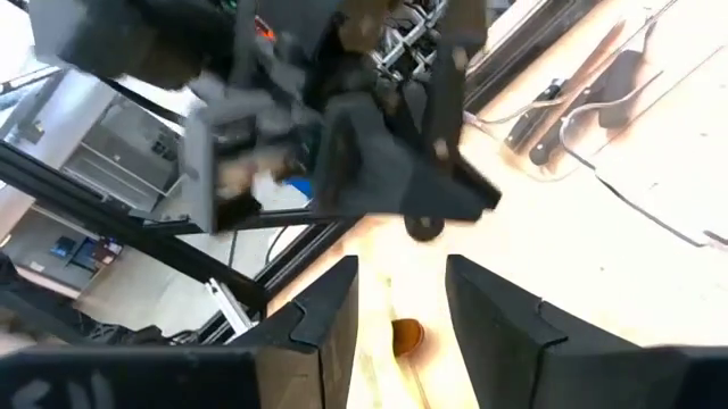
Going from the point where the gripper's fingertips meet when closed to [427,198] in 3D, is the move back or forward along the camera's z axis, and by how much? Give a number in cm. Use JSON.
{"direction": "forward", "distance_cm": 5.6}

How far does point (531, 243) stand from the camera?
349mm

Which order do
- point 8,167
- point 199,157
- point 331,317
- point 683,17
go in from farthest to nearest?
point 8,167, point 683,17, point 199,157, point 331,317

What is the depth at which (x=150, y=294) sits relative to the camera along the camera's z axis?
3.83 meters

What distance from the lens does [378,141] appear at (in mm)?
163

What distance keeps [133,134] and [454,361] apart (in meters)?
5.23

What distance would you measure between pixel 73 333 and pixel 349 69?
0.71 metres

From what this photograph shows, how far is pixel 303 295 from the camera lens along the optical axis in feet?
0.25

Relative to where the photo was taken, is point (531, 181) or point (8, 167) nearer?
point (531, 181)

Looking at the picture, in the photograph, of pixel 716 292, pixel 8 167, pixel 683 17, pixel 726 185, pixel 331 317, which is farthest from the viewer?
pixel 8 167

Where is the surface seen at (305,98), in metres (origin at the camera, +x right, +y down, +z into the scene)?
(-0.027, -0.047, 0.161)

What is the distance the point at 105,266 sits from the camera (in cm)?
453.8

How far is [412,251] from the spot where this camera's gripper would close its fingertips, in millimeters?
355

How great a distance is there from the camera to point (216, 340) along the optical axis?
0.66m

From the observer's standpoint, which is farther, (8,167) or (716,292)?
(8,167)

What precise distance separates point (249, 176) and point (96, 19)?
3.49 inches

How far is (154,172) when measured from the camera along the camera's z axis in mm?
4652

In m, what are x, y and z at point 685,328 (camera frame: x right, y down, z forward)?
(0.208, 0.080, 0.235)

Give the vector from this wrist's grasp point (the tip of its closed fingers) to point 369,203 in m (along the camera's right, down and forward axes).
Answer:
(-0.009, -0.019, 0.069)

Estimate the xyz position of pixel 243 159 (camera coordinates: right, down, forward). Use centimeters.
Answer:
(-4.7, -1.8, 14.3)

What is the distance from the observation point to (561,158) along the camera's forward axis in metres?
0.38

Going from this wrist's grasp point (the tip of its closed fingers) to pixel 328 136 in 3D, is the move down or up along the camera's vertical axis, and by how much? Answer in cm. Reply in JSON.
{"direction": "up", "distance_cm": 4.8}

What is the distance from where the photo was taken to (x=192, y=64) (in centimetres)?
18.6

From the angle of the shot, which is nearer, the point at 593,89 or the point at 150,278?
the point at 593,89

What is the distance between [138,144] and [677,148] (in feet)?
17.38

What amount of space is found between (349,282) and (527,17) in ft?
1.98

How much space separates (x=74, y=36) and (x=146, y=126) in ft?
17.24
